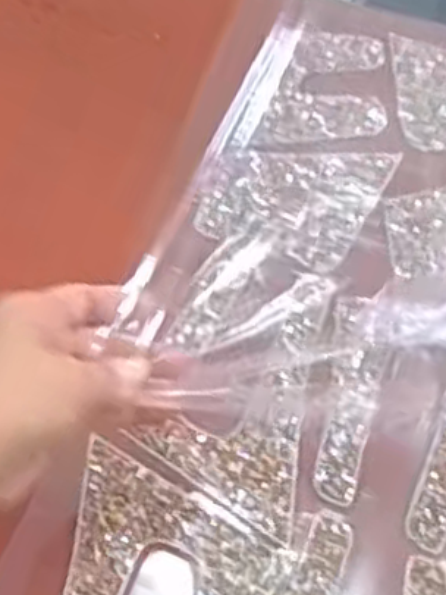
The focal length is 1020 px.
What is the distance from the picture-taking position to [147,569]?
0.494 m

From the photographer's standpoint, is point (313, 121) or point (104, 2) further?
point (104, 2)

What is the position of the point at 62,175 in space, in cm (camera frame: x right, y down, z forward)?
(-11.2, -8.4, 70.4)

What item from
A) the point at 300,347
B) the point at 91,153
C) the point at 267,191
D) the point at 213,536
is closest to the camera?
the point at 213,536

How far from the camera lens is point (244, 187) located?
2.047 ft

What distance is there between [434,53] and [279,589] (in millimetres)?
390

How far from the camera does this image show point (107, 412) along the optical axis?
0.435 meters

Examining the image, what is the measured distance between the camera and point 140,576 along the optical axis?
492 millimetres

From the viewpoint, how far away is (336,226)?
2.015 feet

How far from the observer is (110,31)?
28.83 inches

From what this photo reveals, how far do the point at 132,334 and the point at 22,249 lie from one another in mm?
253

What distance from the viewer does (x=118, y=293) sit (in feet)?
1.518

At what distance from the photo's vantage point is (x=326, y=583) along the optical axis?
49.2cm

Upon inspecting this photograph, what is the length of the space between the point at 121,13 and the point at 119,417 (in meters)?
0.389

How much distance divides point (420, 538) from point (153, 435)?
5.70 inches

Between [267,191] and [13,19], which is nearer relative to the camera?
[267,191]

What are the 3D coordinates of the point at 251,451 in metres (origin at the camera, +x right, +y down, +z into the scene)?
(0.015, 0.080, 0.530)

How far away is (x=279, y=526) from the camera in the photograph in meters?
0.508

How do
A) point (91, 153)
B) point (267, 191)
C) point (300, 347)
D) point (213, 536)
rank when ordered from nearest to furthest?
point (213, 536) → point (300, 347) → point (267, 191) → point (91, 153)

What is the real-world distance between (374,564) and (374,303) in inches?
6.06

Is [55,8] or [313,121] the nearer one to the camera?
[313,121]

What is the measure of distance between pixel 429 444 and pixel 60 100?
0.360 metres

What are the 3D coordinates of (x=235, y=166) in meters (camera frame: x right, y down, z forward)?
(0.008, -0.081, 0.634)
